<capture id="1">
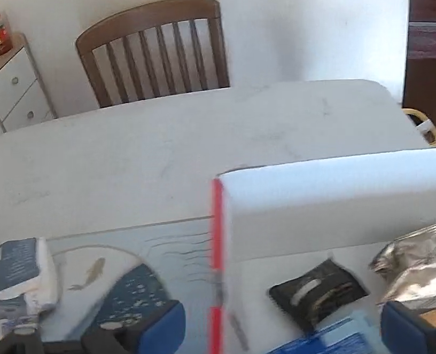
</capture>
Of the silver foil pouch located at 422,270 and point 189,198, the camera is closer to the silver foil pouch located at 422,270.
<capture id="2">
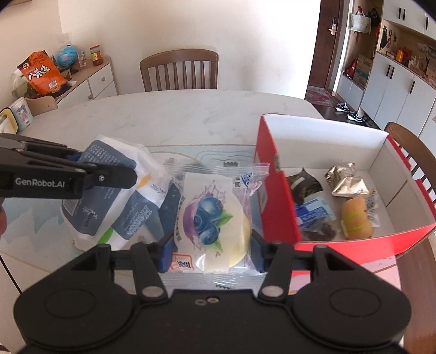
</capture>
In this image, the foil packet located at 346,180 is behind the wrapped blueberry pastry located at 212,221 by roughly 164 mm.
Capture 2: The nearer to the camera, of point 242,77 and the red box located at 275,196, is the red box located at 275,196.
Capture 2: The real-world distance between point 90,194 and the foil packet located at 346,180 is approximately 353 mm.
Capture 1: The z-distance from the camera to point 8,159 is 651 mm.
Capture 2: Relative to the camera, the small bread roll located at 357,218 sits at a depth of 234 mm.
